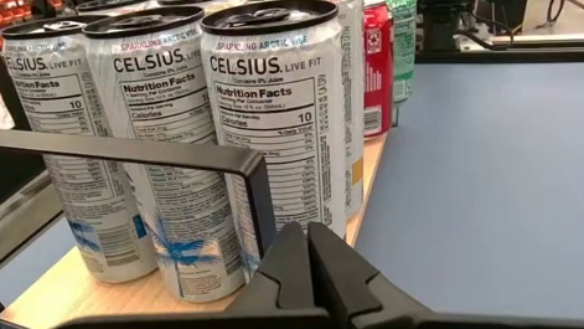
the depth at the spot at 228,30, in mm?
Around 147 mm.
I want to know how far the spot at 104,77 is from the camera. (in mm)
The camera is 172 mm from the spot at 104,77.
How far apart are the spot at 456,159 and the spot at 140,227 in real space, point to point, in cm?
Somewhere around 33.2 cm.
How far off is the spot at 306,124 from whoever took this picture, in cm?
That's 16.3 cm.
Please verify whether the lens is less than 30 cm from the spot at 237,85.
Yep
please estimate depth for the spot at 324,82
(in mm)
159 mm from the camera.
